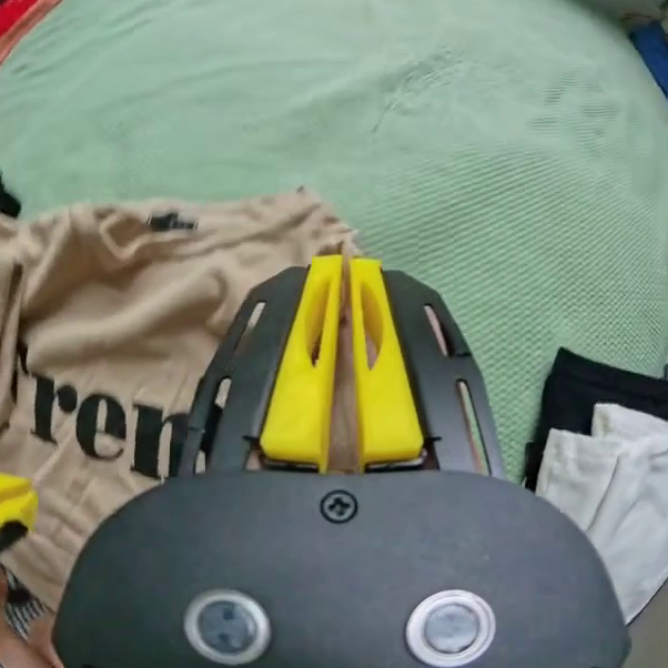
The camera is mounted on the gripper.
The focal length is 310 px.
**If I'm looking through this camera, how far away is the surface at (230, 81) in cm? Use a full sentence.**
Relative to the camera, the surface at (230, 81) sits at a depth of 25.6 centimetres.

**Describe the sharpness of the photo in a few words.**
Slightly blurry and soft

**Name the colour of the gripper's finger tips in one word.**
Yellow

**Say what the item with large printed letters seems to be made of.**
Soft fabric

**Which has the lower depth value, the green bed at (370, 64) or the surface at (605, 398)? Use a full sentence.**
Depth-wise, of the green bed at (370, 64) and the surface at (605, 398), the nearer is the surface at (605, 398).

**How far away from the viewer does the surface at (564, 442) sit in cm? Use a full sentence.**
By my estimate, the surface at (564, 442) is 20.1 centimetres from the camera.

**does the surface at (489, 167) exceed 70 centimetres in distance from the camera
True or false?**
False.

